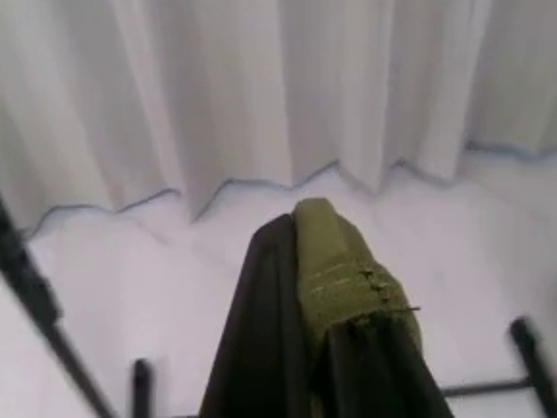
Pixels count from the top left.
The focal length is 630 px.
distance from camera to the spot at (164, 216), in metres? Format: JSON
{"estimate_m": 1.439}
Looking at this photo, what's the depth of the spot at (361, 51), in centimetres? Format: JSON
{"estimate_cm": 122.5}
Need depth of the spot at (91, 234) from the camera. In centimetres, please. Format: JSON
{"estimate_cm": 141.1}
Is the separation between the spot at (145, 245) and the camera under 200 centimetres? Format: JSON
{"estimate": true}
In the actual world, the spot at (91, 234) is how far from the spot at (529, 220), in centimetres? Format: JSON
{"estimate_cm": 97.2}
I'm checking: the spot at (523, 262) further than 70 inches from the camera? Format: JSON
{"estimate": false}
